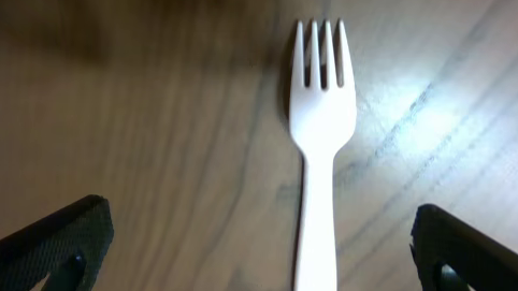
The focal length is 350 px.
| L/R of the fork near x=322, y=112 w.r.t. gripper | right |
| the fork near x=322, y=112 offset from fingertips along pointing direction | 50 mm |
